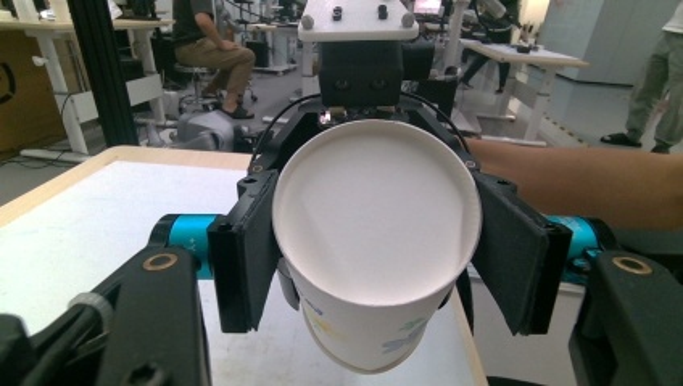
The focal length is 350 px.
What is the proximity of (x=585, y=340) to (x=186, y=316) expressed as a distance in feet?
0.236

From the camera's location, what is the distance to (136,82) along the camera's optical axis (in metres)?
2.237

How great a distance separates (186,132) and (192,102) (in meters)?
0.899

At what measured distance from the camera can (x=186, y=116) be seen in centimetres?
200.7

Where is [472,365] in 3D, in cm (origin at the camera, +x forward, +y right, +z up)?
(27.8, 10.5, -13.9)

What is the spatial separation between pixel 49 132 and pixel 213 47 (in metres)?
1.157

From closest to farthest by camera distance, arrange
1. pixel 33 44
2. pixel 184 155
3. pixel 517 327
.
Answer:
1. pixel 517 327
2. pixel 184 155
3. pixel 33 44

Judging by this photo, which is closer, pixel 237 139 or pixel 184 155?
pixel 184 155

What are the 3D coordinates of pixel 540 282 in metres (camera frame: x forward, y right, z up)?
(0.068, 0.039, -0.018)

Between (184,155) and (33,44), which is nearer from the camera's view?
(184,155)

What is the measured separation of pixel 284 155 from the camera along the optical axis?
0.181 metres

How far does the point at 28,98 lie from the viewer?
2006 mm

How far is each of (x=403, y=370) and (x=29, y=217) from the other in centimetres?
46.2

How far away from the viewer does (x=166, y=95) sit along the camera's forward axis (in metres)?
2.752

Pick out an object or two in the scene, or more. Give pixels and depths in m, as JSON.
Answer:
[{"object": "cup", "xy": [374, 217], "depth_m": 0.082}]

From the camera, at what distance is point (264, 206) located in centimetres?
8.5

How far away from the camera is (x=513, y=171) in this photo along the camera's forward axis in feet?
1.041

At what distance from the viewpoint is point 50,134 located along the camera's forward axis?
216.5 centimetres
